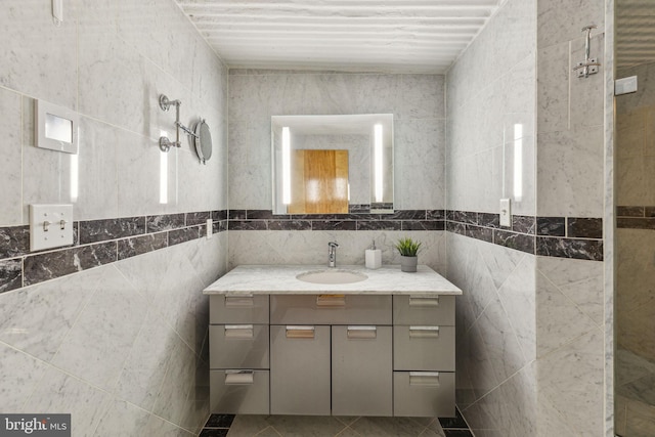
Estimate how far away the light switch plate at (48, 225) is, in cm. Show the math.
Opposite edges: (51, 204), (51, 249)
True size ≈ 12.5 cm
Apparent size = 249 − 204 = 45 px
Focal length ≈ 340 px
Distance = focal length × true size / apparent size = 340 × 12.5 / 45 = 94.4 cm
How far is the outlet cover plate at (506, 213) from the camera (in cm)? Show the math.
Opposite edges: (505, 198), (505, 227)
True size ≈ 14.0 cm
Apparent size = 227 − 198 = 29 px
Distance = focal length × true size / apparent size = 340 × 14.0 / 29 = 164.1 cm
